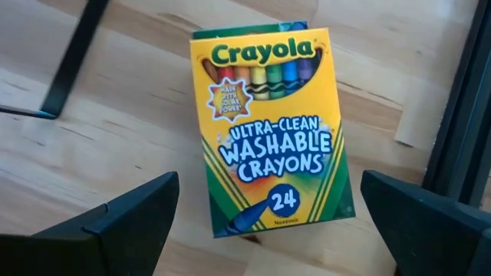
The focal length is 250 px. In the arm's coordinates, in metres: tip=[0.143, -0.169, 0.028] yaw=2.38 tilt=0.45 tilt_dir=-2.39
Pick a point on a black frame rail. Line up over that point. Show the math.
Black frame rail: pixel (460, 100)
Where the gripper would land: (270, 179)
Error right in the image ≈ 0.124 m
Error up in the image ≈ 0.049 m
Image right, in the arm's axes = (cos(yaw), sin(yaw)) = (cos(2.38), sin(2.38)) = (-0.724, 0.690)
Image up, in the arm's axes = (-sin(yaw), cos(yaw)) = (-0.690, -0.724)
Move = error right * image right + error up * image up = 0.124 * (-0.724, 0.690) + 0.049 * (-0.690, -0.724) = (-0.124, 0.050) m
Target = tip + move = (0.143, -0.169) + (-0.124, 0.050) = (0.019, -0.119) m
Length of the move = sqrt((-0.124)^2 + 0.050^2) = 0.134 m
Lined up before moving (within 0.02 m)? 0.134 >= 0.02, so no
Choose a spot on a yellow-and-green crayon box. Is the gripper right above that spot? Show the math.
Yellow-and-green crayon box: pixel (268, 131)
Where the gripper would land: (270, 179)
Error right in the image ≈ -0.001 m
Error up in the image ≈ 0.024 m
Image right, in the arm's axes = (cos(yaw), sin(yaw)) = (cos(2.38), sin(2.38)) = (-0.724, 0.690)
Image up, in the arm's axes = (-sin(yaw), cos(yaw)) = (-0.690, -0.724)
Move = error right * image right + error up * image up = -0.001 * (-0.724, 0.690) + 0.024 * (-0.690, -0.724) = (-0.016, -0.018) m
Target = tip + move = (0.143, -0.169) + (-0.016, -0.018) = (0.127, -0.187) m
Length of the move = sqrt((-0.016)^2 + (-0.018)^2) = 0.024 m
Lined up (within 0.02 m)? 0.024 >= 0.02, so no
